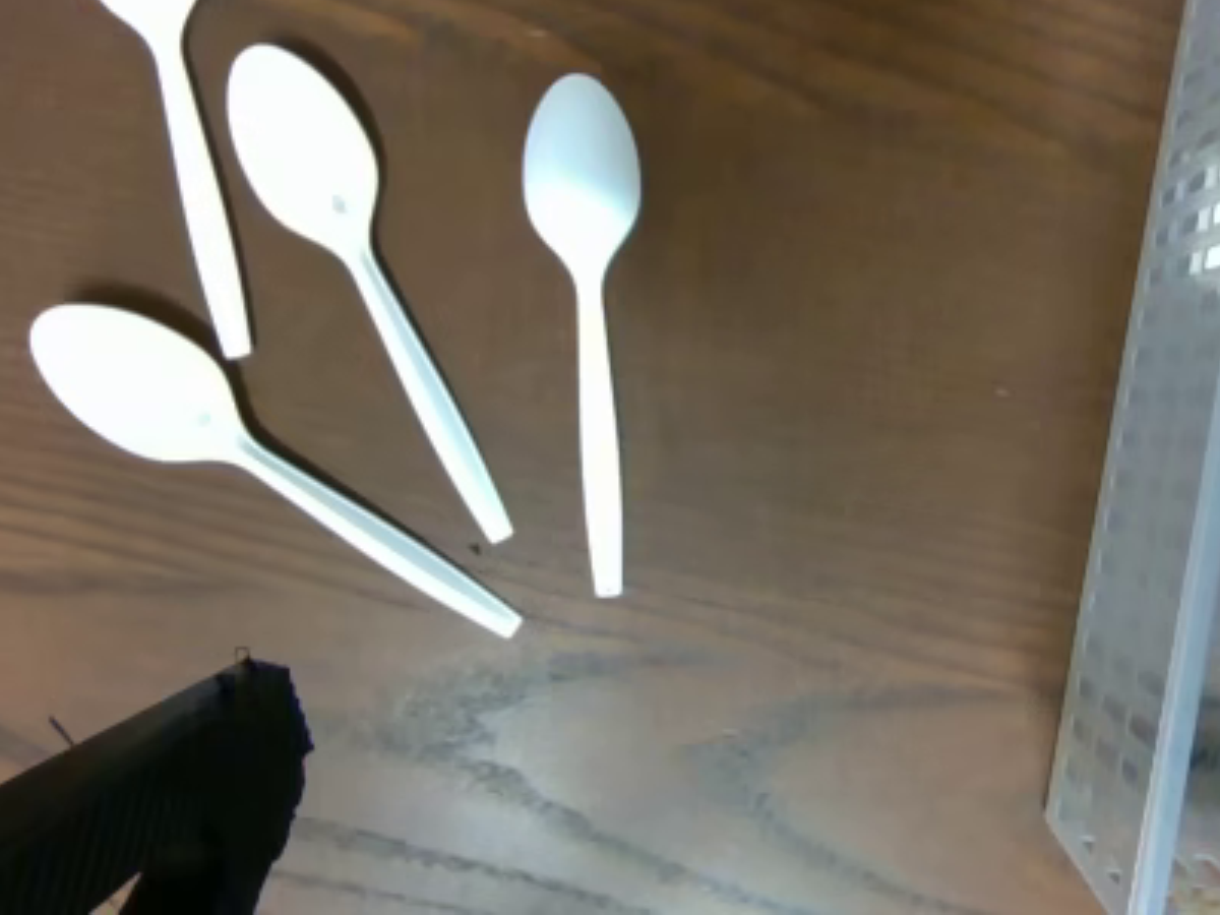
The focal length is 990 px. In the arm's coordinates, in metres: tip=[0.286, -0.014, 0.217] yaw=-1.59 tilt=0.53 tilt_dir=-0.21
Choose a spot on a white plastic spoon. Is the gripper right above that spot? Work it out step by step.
White plastic spoon: at (581, 150)
Spot straight below the gripper: (672, 517)
Gap right in the image: about -0.031 m
Gap up in the image: about 0.117 m
Image right, in the arm's axes = (cos(yaw), sin(yaw)) = (cos(-1.59), sin(-1.59)) = (-0.019, -1.000)
Image up, in the arm's axes = (-sin(yaw), cos(yaw)) = (1.000, -0.019)
Move = gap right * image right + gap up * image up = -0.031 * (-0.019, -1.000) + 0.117 * (1.000, -0.019) = (0.118, 0.029) m
Target = tip + move = (0.286, -0.014) + (0.118, 0.029) = (0.404, 0.015) m
Distance to move = sqrt(0.118^2 + 0.029^2) = 0.122 m
Lined up (within 0.02 m)? 0.122 >= 0.02, so no
